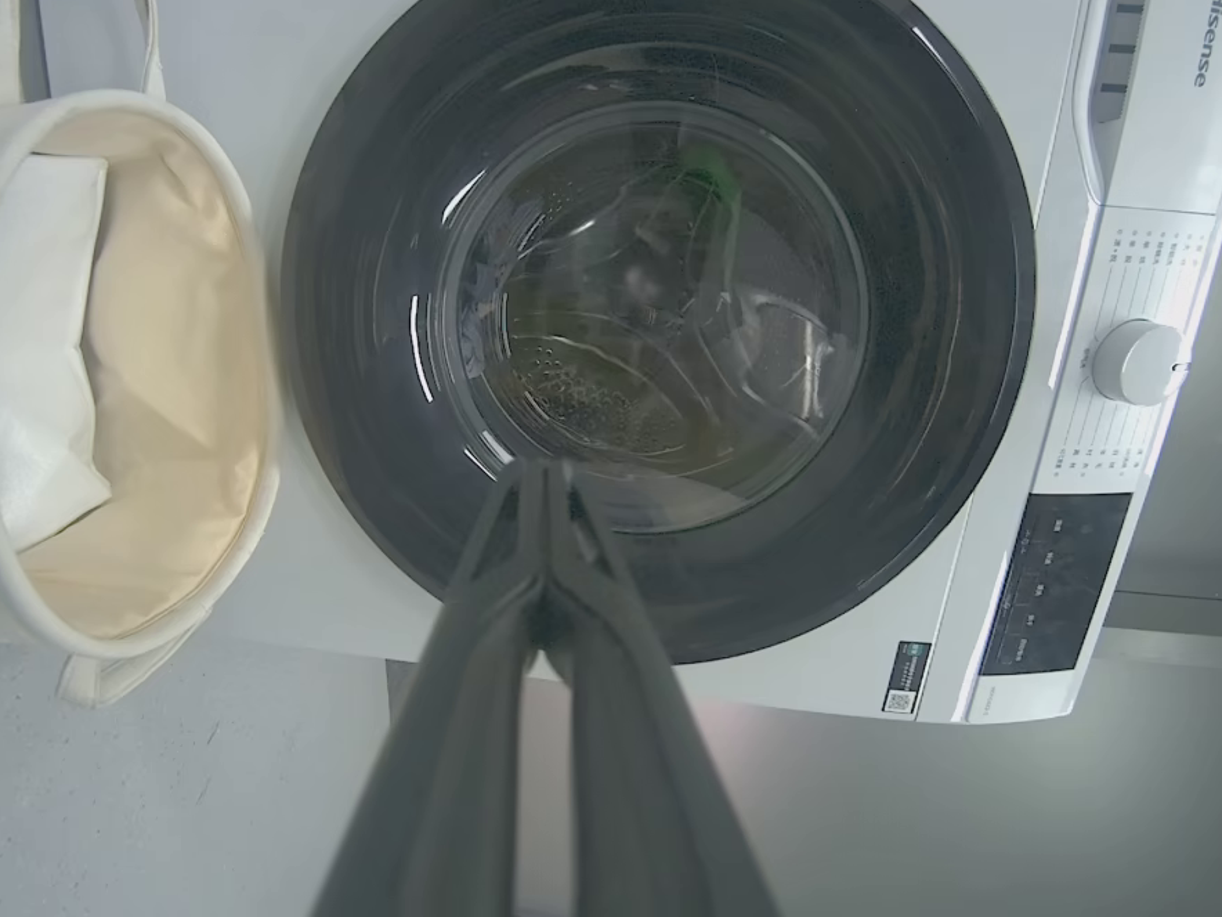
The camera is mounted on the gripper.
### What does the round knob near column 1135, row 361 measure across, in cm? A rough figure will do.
5

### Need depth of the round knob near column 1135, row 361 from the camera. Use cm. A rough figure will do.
44

